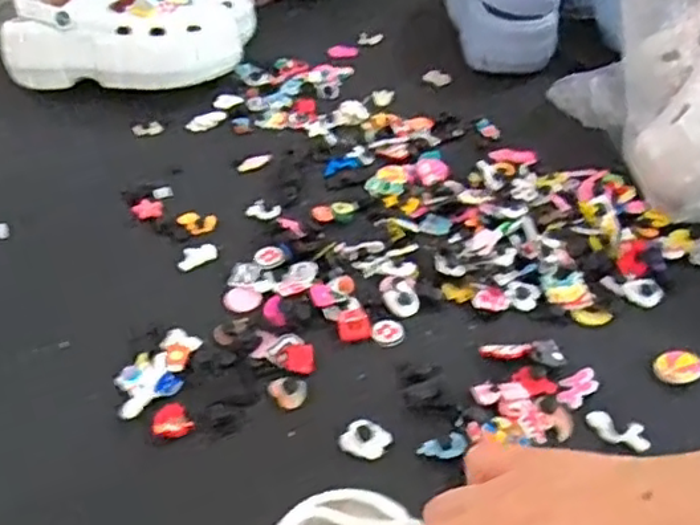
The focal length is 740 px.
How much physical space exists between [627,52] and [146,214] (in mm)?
446

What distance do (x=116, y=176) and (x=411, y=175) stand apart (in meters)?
0.280

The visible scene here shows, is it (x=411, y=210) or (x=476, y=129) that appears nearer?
(x=411, y=210)

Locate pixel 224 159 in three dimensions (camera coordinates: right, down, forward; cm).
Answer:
(-12.3, -10.1, 72.5)

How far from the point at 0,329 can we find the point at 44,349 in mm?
43

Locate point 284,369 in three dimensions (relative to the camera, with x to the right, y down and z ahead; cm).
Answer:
(-4.6, 7.5, 51.9)

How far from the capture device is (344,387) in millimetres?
510

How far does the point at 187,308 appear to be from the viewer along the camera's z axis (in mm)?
570

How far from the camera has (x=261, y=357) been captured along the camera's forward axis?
0.526m

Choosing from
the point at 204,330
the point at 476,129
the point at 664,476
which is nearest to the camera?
the point at 664,476

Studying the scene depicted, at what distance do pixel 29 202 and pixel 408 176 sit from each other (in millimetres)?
346

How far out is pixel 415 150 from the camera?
2.384 feet

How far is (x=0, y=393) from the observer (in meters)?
0.505

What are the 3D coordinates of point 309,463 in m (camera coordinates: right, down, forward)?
(-0.026, 0.128, 0.473)

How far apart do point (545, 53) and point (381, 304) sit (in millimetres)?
400

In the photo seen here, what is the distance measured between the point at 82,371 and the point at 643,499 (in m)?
0.382

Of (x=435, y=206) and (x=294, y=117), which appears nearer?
(x=435, y=206)

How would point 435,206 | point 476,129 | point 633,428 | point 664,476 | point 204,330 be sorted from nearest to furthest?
1. point 664,476
2. point 633,428
3. point 204,330
4. point 435,206
5. point 476,129

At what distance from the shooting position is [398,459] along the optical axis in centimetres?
47.2

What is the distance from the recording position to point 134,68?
764 millimetres

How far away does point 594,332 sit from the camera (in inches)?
21.62

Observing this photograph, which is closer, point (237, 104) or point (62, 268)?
point (62, 268)

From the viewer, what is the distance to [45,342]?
21.29 inches
